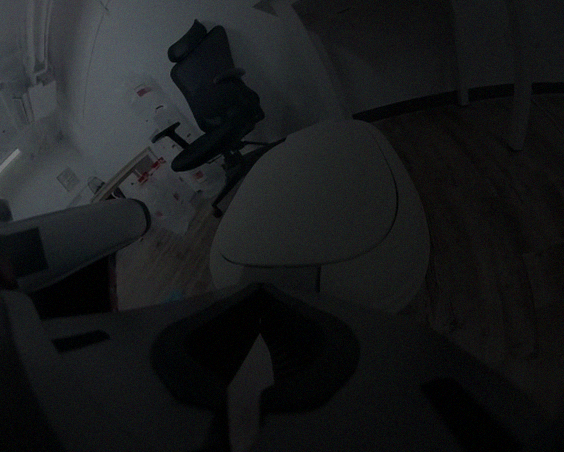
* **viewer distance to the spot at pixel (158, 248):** 1263 mm
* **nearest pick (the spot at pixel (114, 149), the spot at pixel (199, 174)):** The spot at pixel (199, 174)
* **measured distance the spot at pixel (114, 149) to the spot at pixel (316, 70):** 3285 mm
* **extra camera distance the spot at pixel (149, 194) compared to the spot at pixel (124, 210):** 920 mm
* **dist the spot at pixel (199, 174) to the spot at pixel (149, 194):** 407 mm
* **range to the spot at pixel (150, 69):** 812 mm
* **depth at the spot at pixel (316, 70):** 390 mm
